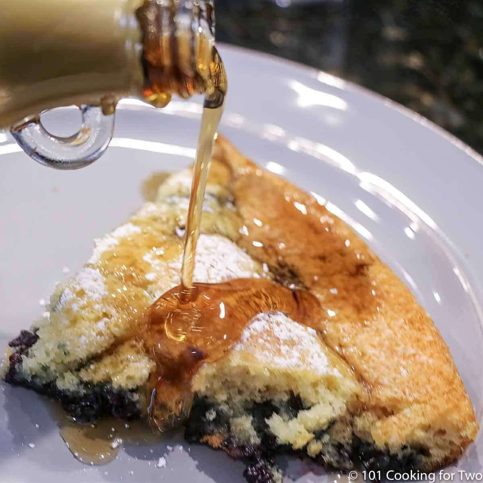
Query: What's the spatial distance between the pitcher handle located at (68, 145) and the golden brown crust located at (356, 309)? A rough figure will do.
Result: 11 centimeters or so.
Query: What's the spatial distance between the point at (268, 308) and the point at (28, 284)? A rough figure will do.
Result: 8 centimeters or so.
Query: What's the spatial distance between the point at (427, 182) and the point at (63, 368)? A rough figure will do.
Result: 16 centimeters or so.
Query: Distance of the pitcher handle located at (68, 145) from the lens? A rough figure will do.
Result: Its depth is about 23 centimeters.
